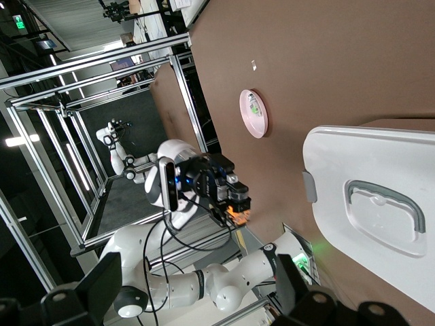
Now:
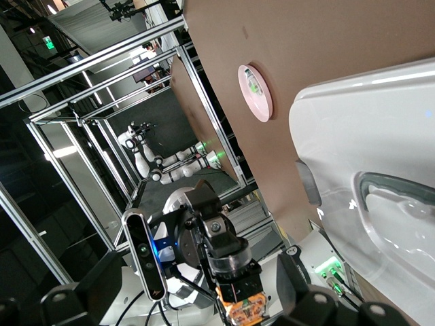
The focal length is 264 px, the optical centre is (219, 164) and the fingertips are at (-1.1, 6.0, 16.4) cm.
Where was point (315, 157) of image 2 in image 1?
[320, 169]
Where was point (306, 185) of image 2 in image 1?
[307, 188]
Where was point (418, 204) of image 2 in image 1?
[380, 197]
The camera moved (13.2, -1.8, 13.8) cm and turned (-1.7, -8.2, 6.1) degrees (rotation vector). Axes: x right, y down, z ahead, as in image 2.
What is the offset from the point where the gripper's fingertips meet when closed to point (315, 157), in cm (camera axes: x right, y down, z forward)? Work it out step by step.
Same point in image 1: (320, 169)
Lens distortion: small
Corrected for the turn = (320, 169) rotated by (1.7, 8.2, -6.1) degrees = (366, 148)
Disparity in x = 366 - 315 = 51 px
Pixels from centre = 366 - 219 = 147 px
Depth = (focal length * move right - pixels from centre * move ahead) / disparity = (264 * 13.2 - 147 * 13.8) / 51 = (3484.8 - 2028.6) / 51 = 1456.2 / 51 = 28.6 cm
Right of the camera = (x - centre x) * depth / focal length = (315 - 219) * 28.6 / 264 = 10.4 cm
Down from the camera = (y - centre y) * depth / focal length = (157 - 164) * 28.6 / 264 = -0.8 cm
From the fingertips = (right, down, depth) - fingertips = (10.4, -0.8, 28.6) - (-1.1, 6.0, 16.4) = (11.5, -6.8, 12.2) cm
Between the fingers? no
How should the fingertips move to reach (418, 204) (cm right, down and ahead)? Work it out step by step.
Same point in image 1: (380, 197)
Lens distortion: small
Corrected for the turn = (380, 197) rotated by (1.7, 8.2, -6.1) degrees = (439, 171)
Disparity in y = 171 - 204 = -33 px
Pixels from centre = 171 - 164 = 7 px
Depth = (focal length * move down - pixels from centre * move ahead) / disparity = (264 * (-1.8) - 7 * 13.8) / (-33) = (-475.2 - 96.6) / (-33) = -571.8 / (-33) = 17.3 cm
Right of the camera: about 13.2 cm
Down from the camera: about 2.7 cm
From the fingertips = (right, down, depth) - fingertips = (13.2, 2.7, 17.3) - (-1.1, 6.0, 16.4) = (14.3, -3.3, 0.9) cm
Between the fingers? no
